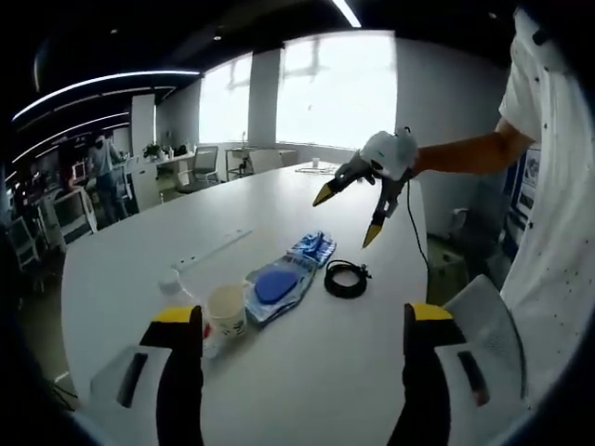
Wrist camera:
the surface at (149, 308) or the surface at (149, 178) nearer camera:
The surface at (149, 308).
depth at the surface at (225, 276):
0.45 metres.
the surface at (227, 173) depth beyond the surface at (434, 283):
1.75 metres.
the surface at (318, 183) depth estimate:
1.28 metres.
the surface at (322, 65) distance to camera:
2.16 metres.
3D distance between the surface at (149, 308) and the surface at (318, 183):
1.16 metres.
